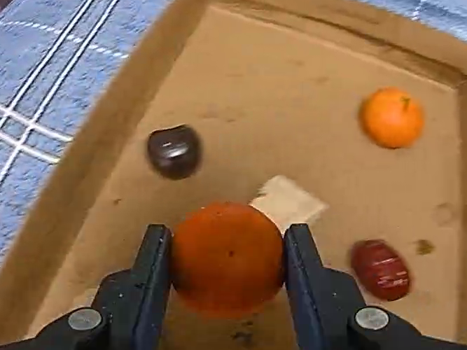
Horizontal move in the image needed to bring the red date @ (381, 269) to the orange tangerine @ (227, 258): left.
toward the orange tangerine @ (227, 258), the camera-relative depth direction for the dark round fruit @ (173, 151): closer
In the frame, the red date @ (381, 269) relative to the brown cardboard tray @ (294, 3) is on the right.
Which way the red date @ (381, 269) moves to reach the dark round fruit @ (173, 151), left or right in the image: left.
Vertical direction of the dark round fruit @ (173, 151) from the orange tangerine @ (227, 258) in the frame: up
